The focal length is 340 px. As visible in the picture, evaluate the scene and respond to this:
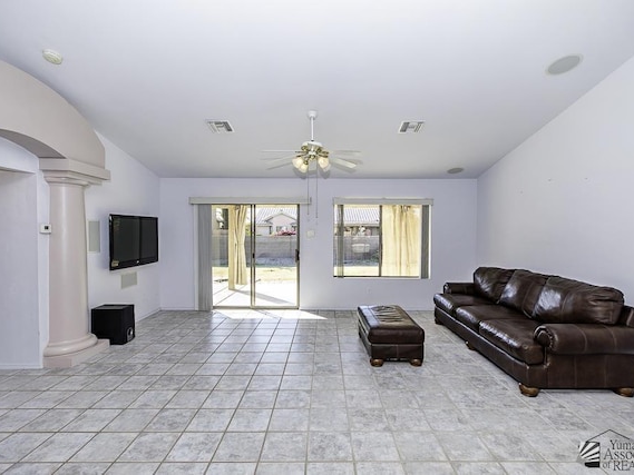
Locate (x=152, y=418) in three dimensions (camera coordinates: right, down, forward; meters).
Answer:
(-1.32, 1.46, 2.80)

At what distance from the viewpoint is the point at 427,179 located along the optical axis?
647 cm

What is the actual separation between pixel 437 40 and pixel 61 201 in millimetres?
4213

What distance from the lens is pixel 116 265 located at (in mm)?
4866

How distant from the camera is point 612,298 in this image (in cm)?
309

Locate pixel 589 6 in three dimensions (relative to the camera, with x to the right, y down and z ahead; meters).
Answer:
(2.07, -1.76, 2.53)

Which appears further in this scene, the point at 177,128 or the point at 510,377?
the point at 177,128

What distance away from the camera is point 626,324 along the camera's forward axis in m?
3.04

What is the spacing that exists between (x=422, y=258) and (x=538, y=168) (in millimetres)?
2668

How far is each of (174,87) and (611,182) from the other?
4566 millimetres

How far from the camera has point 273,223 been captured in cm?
664

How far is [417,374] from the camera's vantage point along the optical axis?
11.8 feet

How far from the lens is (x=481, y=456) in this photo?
2260 mm

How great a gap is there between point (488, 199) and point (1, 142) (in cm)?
668

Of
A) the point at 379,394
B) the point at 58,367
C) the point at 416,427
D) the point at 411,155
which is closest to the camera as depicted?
the point at 416,427

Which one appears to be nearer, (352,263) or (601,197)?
(601,197)

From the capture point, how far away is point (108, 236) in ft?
16.0

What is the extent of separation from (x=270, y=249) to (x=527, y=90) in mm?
4759

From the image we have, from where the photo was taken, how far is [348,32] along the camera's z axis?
2.81 m

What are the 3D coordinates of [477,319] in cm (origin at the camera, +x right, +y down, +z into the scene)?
(193, 99, 404)

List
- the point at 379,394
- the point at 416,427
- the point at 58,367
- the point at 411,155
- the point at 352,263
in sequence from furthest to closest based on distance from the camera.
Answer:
the point at 352,263 → the point at 411,155 → the point at 58,367 → the point at 379,394 → the point at 416,427

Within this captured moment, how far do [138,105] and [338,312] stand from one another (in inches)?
179
